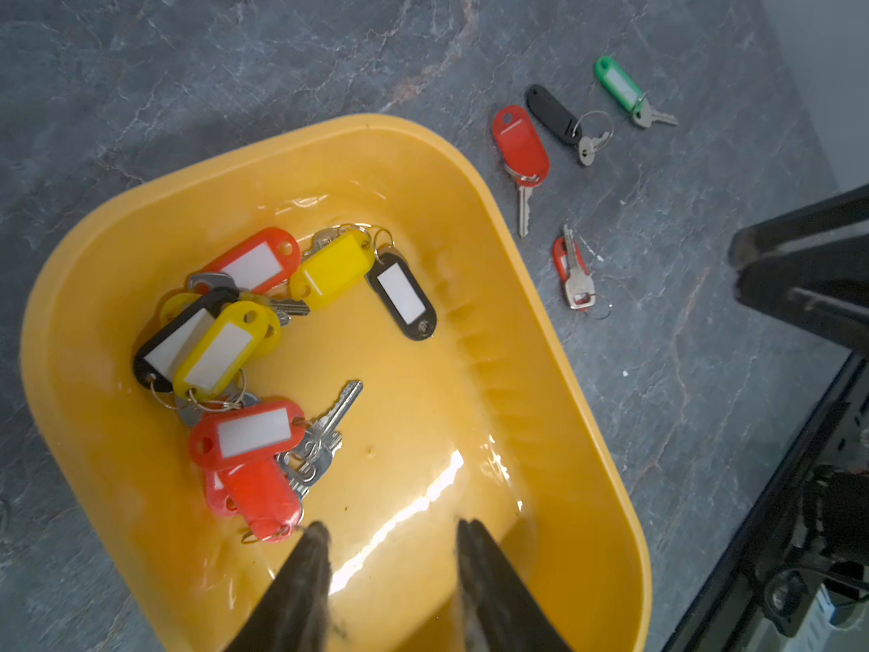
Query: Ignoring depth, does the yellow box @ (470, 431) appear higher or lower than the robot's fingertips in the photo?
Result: Higher.
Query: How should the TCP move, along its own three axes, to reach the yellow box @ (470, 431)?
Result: 45 mm to the right / 55 mm down / 99 mm forward.
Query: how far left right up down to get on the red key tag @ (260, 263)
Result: 60 mm to the left / 38 mm up.
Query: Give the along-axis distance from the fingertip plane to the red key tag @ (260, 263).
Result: 98 mm.
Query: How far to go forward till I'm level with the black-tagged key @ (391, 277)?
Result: 122 mm.
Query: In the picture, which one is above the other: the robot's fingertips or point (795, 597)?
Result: The robot's fingertips.
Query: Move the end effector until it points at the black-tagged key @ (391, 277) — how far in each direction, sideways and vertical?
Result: 1 mm to the left / 23 mm up.
